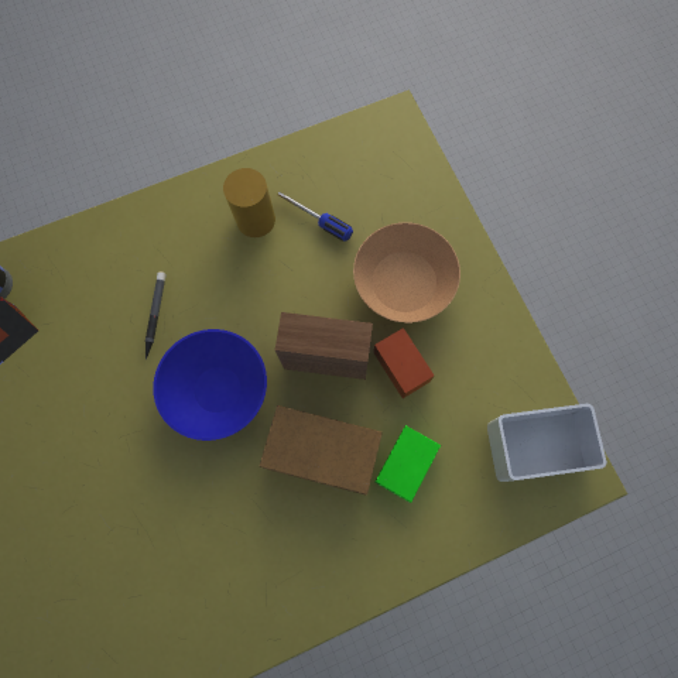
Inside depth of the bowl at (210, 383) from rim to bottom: 38 millimeters
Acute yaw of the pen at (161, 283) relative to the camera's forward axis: 9 degrees
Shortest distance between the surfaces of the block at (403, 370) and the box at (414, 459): 34 millimeters
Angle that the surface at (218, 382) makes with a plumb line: 90 degrees
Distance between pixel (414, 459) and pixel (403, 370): 99 millimeters
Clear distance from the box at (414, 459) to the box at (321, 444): 5 millimeters
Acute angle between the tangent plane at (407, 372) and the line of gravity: 90 degrees
